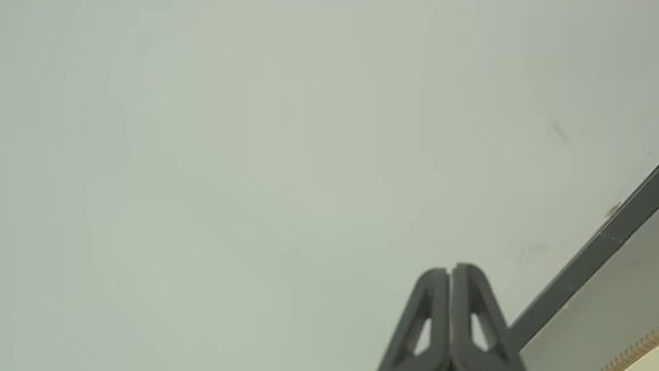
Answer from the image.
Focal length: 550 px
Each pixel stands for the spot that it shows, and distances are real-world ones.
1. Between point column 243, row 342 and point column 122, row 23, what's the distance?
Roughly 0.443 meters in a straight line.
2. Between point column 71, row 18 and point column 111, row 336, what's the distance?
Roughly 0.424 meters in a straight line.
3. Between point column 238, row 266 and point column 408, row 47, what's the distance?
Roughly 0.334 meters in a straight line.
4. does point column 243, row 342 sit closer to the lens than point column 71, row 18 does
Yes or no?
no
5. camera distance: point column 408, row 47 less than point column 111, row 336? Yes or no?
yes
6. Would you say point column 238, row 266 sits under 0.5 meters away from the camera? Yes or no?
no
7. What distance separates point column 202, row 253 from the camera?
The camera is 0.668 meters from point column 202, row 253.
